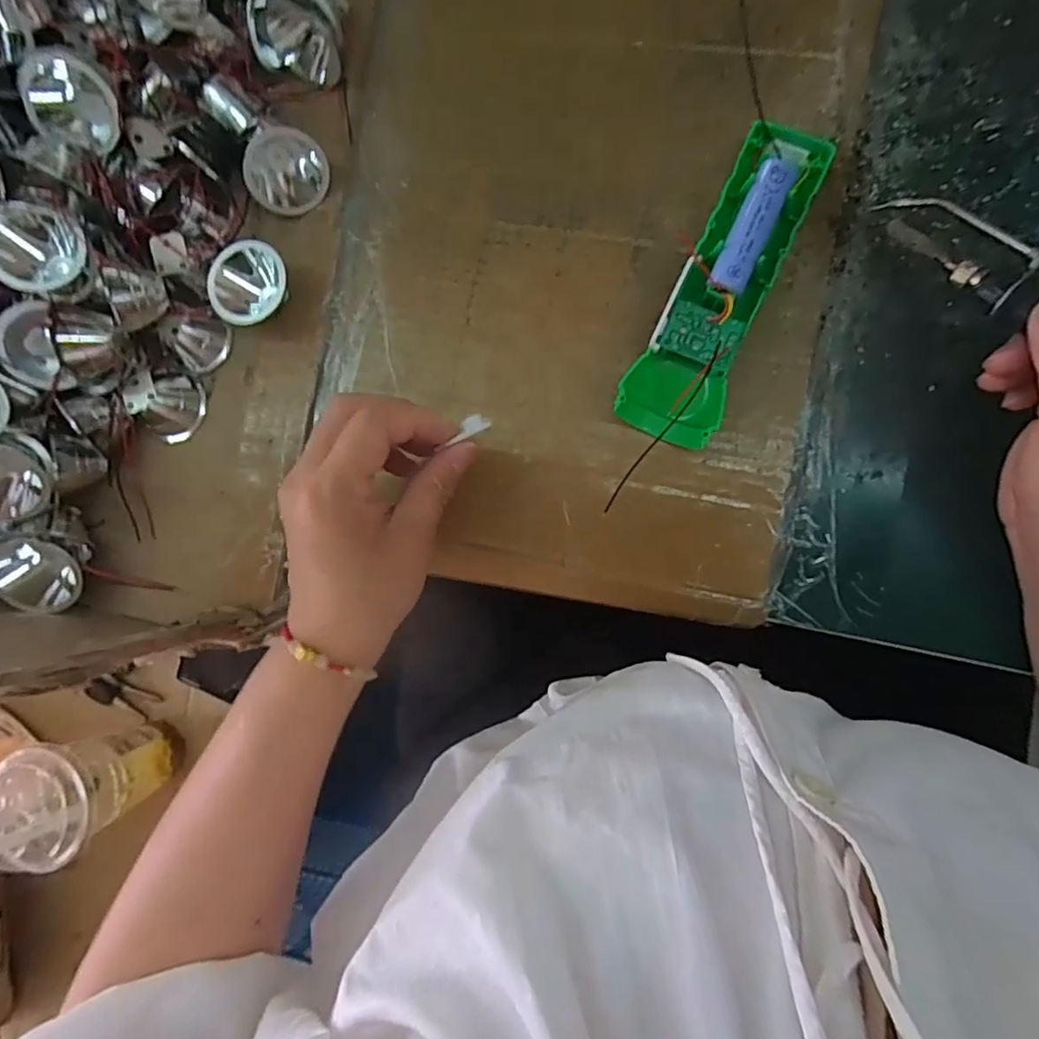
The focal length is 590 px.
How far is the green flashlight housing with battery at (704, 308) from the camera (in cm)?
29.3
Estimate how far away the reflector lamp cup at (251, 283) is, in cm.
32.1
